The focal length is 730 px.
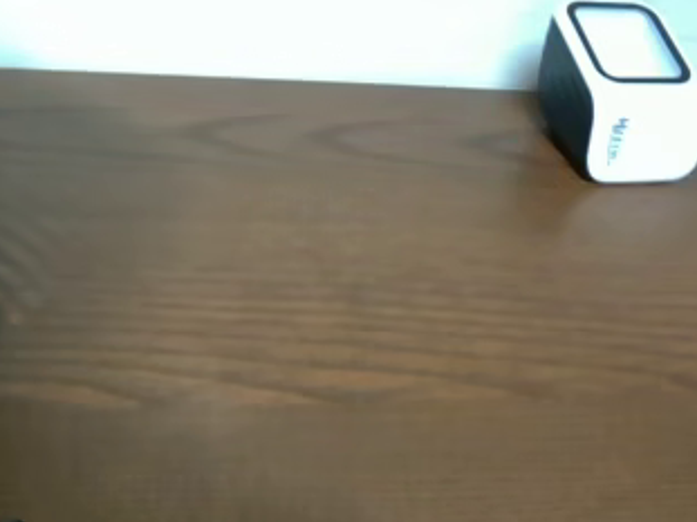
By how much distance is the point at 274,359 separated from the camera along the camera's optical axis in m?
0.328

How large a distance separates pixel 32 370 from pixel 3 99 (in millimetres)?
280

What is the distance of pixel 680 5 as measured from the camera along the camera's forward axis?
581 millimetres

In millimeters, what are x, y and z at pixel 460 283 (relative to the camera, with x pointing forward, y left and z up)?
(386, -60, -12)

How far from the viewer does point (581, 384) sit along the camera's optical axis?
329 mm

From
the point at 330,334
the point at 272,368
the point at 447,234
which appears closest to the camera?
the point at 272,368

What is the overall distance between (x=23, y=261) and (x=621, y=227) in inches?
13.45

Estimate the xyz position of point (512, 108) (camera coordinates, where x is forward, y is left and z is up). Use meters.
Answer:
(0.579, -0.130, 0.120)

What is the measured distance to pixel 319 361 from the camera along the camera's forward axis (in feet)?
1.079

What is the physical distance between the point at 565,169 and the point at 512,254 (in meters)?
0.121

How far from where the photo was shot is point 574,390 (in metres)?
0.326

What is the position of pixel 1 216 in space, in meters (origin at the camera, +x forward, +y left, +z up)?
(0.402, 0.187, 0.024)

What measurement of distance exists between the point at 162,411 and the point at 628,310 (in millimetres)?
241

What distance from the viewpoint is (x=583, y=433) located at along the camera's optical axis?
305mm

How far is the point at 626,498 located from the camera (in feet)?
0.913

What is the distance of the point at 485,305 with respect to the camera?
373mm

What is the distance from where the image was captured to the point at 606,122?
0.459m

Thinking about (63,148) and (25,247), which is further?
(63,148)

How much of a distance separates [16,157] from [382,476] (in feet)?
1.028

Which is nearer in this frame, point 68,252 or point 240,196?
point 68,252

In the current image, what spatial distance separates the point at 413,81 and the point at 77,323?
358 mm

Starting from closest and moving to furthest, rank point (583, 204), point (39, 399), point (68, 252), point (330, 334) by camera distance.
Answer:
point (39, 399) < point (330, 334) < point (68, 252) < point (583, 204)

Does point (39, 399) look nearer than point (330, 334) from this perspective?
Yes
